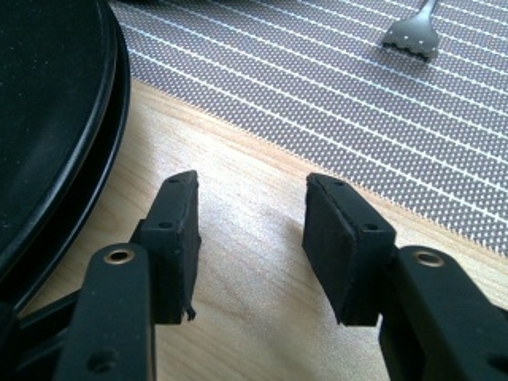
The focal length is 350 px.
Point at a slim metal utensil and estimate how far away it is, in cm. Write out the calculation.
Position in the image: (411, 35)
Edges: (389, 30), (434, 30)
Apparent size = 434 - 389 = 45 px
Actual size: about 2.0 cm
Depth = focal length * actual size / apparent size = 350 * 2.0 / 45 = 15.6 cm
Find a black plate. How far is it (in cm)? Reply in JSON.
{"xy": [3, 67], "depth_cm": 12.1}
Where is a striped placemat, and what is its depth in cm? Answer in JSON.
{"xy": [423, 130], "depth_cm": 13.3}
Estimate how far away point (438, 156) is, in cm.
12.7
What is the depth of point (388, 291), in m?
0.069
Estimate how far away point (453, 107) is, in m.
0.140
